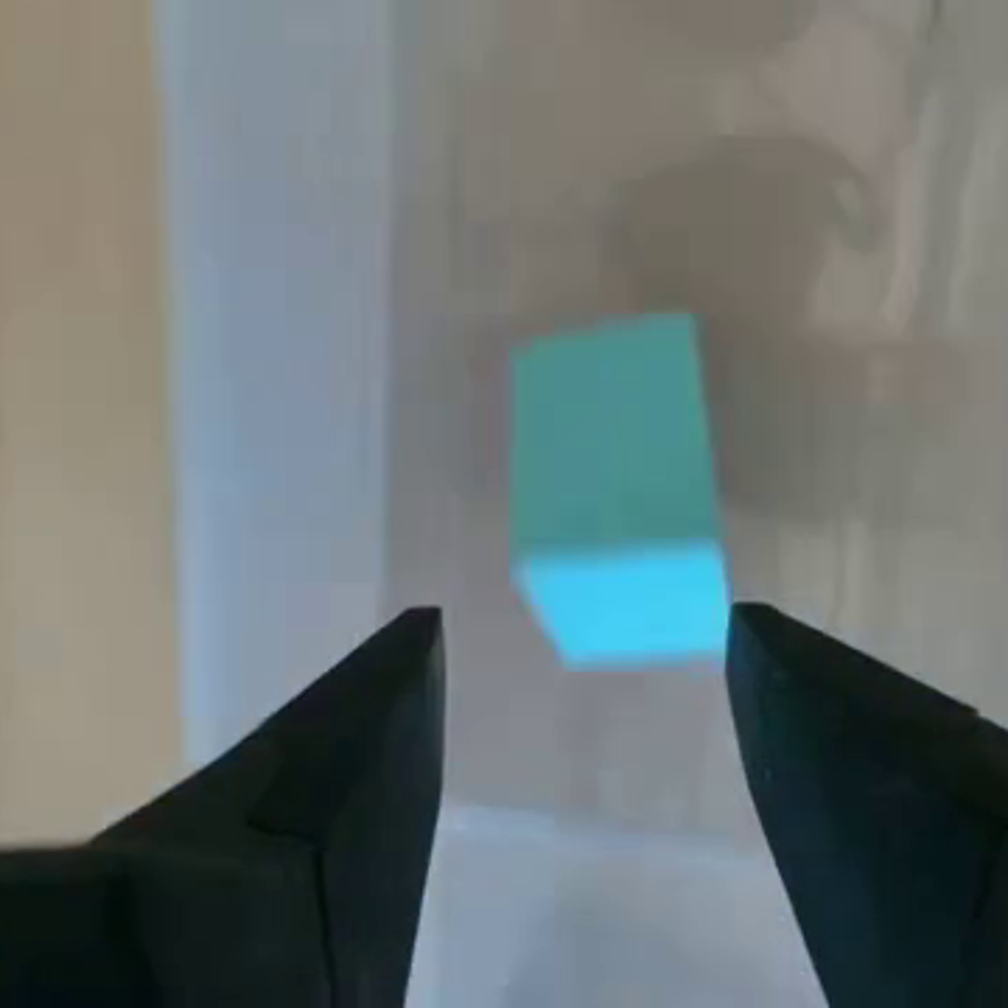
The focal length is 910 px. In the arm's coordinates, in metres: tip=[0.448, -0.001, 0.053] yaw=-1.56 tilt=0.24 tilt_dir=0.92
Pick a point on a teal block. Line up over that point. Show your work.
Teal block: pixel (614, 483)
Spot straight below the gripper: (610, 600)
Gap right in the image ≈ -0.001 m
Gap up in the image ≈ 0.016 m
Image right, in the arm's axes = (cos(yaw), sin(yaw)) = (cos(-1.56), sin(-1.56)) = (0.011, -1.000)
Image up, in the arm's axes = (-sin(yaw), cos(yaw)) = (1.000, 0.011)
Move = gap right · image right + gap up · image up = -0.001 · (0.011, -1.000) + 0.016 · (1.000, 0.011) = (0.016, 0.001) m
New position = tip + move = (0.448, -0.001) + (0.016, 0.001) = (0.464, 0.000) m
Length of the move = √(0.016² + 0.001²) = 0.016 m
Lined up before the move (within 0.02 m)? 0.016 < 0.02, so yes
